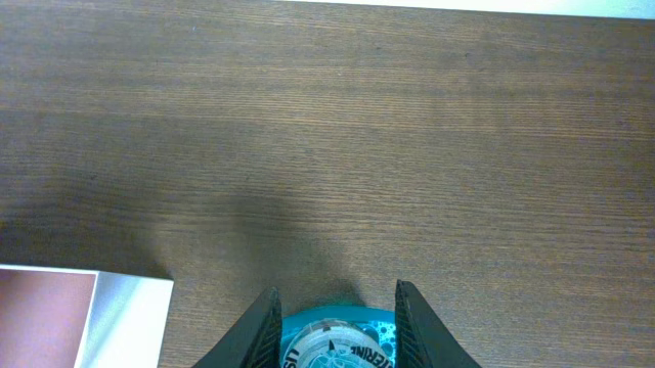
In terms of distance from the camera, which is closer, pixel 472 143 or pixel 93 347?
pixel 93 347

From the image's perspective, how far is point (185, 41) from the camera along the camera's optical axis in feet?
1.096

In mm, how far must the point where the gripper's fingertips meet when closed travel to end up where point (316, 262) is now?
172

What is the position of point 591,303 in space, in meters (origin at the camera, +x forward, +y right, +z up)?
(0.260, 0.210, -0.095)

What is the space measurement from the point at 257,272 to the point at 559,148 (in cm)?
29.1

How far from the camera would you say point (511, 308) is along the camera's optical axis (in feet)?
0.842

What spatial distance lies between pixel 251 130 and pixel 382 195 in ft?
0.429

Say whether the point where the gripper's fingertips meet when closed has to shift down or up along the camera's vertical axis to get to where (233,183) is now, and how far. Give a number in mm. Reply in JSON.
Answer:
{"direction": "up", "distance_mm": 34}

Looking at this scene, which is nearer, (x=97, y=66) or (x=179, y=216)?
(x=179, y=216)

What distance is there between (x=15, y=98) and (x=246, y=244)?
0.871 feet

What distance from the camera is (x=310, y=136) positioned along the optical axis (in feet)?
0.986

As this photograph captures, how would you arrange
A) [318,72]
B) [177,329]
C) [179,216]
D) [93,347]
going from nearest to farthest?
[93,347] → [177,329] → [179,216] → [318,72]

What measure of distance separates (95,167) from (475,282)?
0.333 m

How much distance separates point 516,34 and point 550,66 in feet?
0.160

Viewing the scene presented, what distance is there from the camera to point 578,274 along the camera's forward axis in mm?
267

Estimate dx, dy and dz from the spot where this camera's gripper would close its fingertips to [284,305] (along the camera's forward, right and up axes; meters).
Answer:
(0.159, -0.031, -0.059)

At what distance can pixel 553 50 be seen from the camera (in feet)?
1.114

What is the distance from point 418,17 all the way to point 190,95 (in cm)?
24.6

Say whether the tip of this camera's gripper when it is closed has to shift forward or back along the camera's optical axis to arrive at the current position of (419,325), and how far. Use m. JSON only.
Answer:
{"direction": "back", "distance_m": 0.025}

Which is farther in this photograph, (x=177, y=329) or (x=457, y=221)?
(x=457, y=221)

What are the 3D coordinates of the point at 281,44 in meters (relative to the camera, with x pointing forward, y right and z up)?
(0.333, -0.043, 0.140)

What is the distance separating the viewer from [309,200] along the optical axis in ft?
0.922

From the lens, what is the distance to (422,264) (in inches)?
10.47

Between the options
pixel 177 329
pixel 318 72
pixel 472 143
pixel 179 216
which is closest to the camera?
pixel 177 329

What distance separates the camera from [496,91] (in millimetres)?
321

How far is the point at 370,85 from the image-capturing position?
0.319 metres

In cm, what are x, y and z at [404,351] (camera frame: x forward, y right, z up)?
(8.0, 1.9, -4.1)
